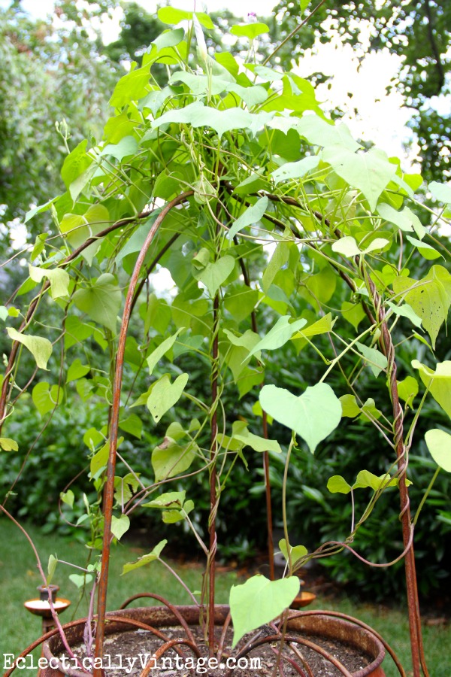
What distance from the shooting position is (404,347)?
2.37 meters

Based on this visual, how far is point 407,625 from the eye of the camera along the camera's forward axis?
2.29m

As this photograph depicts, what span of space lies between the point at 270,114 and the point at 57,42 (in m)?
5.12

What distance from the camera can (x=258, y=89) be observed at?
0.79 meters

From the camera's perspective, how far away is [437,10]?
2.68m

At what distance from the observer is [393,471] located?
2258 millimetres

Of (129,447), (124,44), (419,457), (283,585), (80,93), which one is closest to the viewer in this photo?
(283,585)

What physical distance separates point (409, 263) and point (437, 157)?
0.48 m

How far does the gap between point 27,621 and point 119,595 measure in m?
0.42

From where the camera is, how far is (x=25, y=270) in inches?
254

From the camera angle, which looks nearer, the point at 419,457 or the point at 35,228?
the point at 419,457

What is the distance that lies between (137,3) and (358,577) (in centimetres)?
1143

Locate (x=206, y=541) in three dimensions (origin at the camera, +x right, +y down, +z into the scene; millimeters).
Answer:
(-108, 1140, 3312)

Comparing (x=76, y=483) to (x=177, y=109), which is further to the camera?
(x=76, y=483)

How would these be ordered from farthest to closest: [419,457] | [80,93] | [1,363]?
[1,363]
[80,93]
[419,457]

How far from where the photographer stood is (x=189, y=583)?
274cm

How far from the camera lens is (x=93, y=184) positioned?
102 cm

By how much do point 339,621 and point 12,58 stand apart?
4.07 metres

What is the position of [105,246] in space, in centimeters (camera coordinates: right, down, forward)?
(-23, -18, 113)

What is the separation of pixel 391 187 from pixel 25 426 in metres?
3.71

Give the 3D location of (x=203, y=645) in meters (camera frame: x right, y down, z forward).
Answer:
(-0.04, 0.53, 1.01)

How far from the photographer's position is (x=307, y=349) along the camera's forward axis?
270cm
